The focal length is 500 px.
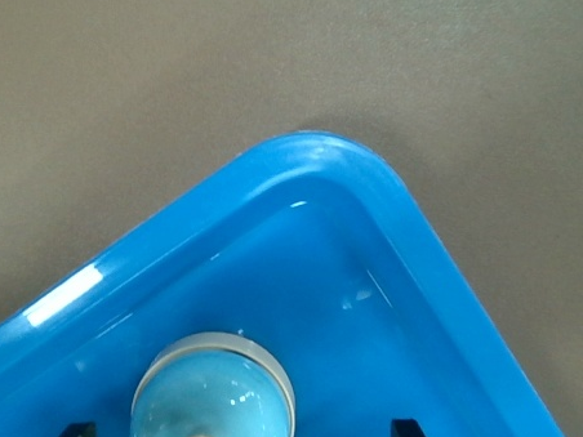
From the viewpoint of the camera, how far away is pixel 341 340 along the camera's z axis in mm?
196

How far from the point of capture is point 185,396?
167 millimetres

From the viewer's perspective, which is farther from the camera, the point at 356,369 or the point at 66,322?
the point at 356,369

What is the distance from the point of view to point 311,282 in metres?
0.194

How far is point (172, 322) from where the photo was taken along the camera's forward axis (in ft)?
0.639

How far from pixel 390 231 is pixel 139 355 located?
0.111 m

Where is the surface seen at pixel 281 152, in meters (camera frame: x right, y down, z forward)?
(-0.003, -0.021, 0.160)

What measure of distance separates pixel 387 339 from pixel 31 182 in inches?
6.03

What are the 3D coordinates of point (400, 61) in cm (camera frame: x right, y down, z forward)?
(4.0, -5.8, 19.1)

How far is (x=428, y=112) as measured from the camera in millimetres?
192

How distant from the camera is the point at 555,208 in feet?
0.644

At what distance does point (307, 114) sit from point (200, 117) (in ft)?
0.133

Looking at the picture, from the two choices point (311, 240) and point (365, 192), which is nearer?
point (365, 192)

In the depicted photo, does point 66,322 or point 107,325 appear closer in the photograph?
point 66,322

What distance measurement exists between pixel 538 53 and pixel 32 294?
0.217 m

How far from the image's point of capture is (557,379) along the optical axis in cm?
20.2

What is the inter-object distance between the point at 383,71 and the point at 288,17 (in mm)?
41

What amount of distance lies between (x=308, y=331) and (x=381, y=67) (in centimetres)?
10.5

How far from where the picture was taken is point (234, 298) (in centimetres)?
19.4

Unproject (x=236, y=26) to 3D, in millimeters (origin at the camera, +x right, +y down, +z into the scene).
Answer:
(-21, -71, 189)

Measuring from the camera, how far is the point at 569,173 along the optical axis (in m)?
0.195
